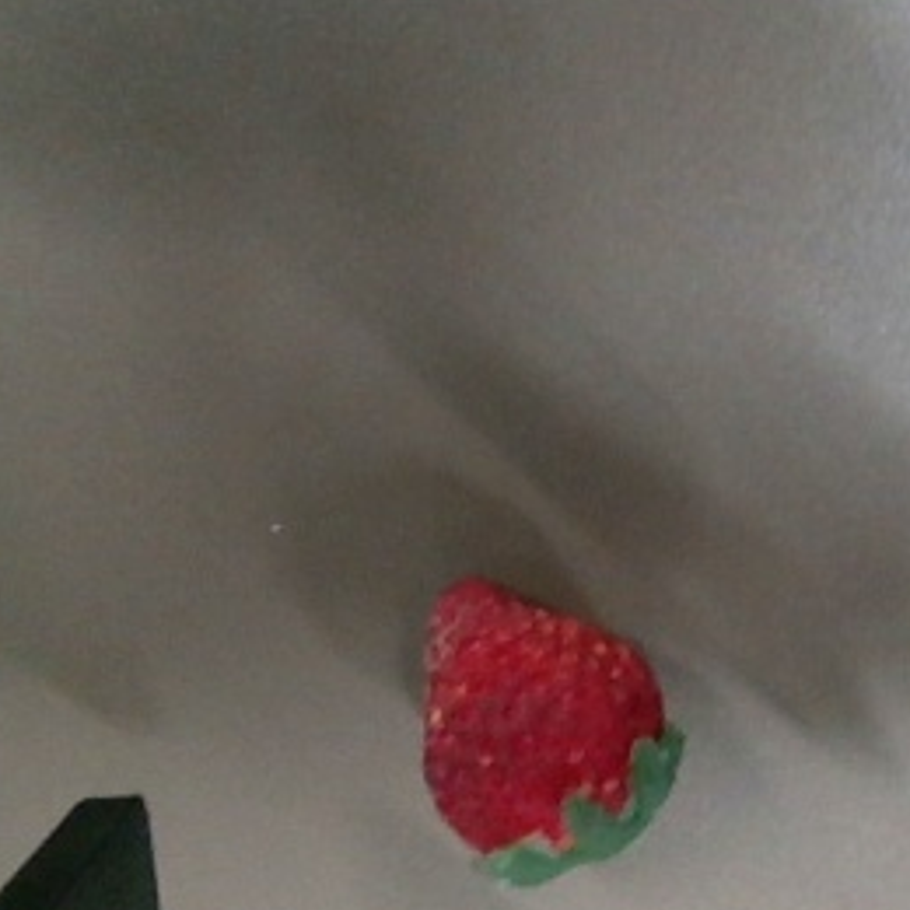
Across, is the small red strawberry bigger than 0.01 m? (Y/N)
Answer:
Y.
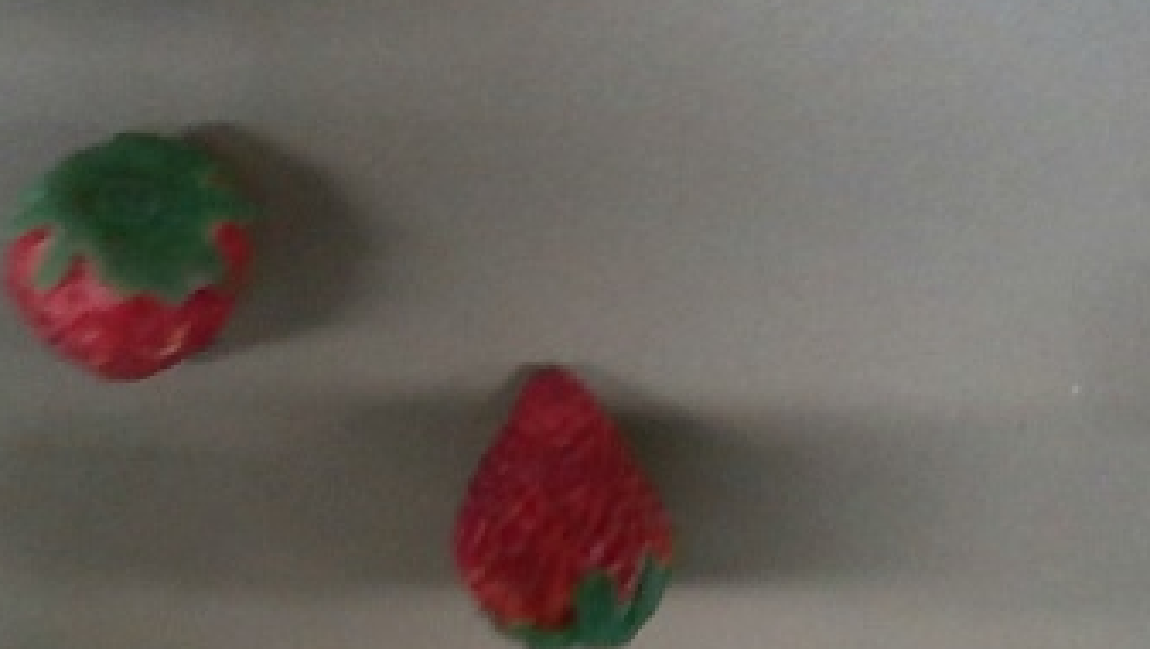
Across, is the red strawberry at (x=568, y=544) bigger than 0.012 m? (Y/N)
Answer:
Y.
